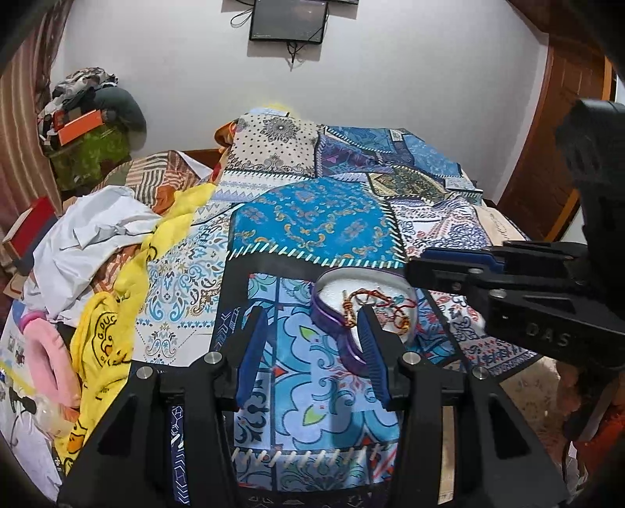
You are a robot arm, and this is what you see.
- What distance is the dish @ 351,274 from the camera at, in m?
- 0.228 m.
- i need the depth for the point at 174,283
In m, please.
- 0.235 m.
- I need to know which is nearer the camera, the point at 163,345 or the point at 242,356.
- The point at 242,356.
